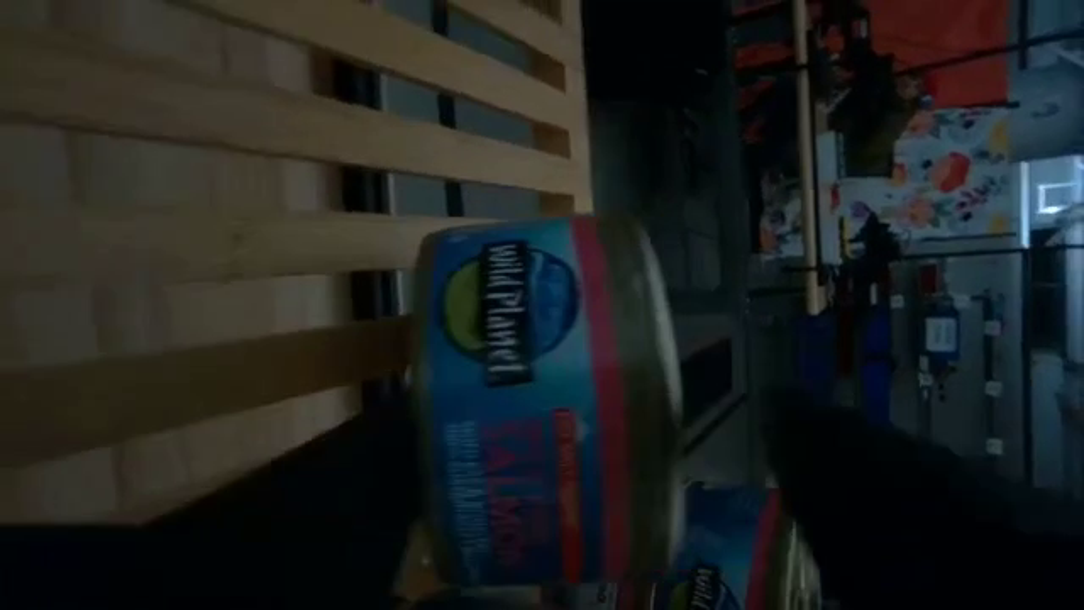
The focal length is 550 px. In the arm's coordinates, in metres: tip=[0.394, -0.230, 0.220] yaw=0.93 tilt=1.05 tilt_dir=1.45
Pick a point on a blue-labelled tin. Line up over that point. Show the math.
Blue-labelled tin: at (532, 399)
Spot straight below the gripper: (375, 388)
Offset right in the picture ~ -0.021 m (as if seen from straight overhead; perspective puts the point's pixel right of the landing spot)
Offset up in the picture ~ 0.001 m
Picture right, in the arm's axes = (cos(yaw), sin(yaw)) = (cos(0.93), sin(0.93)) = (0.598, 0.802)
Picture up, in the arm's axes = (-sin(yaw), cos(yaw)) = (-0.802, 0.598)
Move = offset right * picture right + offset up * picture up = -0.021 * (0.598, 0.802) + 0.001 * (-0.802, 0.598) = (-0.013, -0.016) m
Target = tip + move = (0.394, -0.230) + (-0.013, -0.016) = (0.381, -0.246) m
Distance to move = sqrt((-0.013)**2 + (-0.016)**2) = 0.021 m
Already lined up (within 0.02 m)? 0.021 >= 0.02, so no
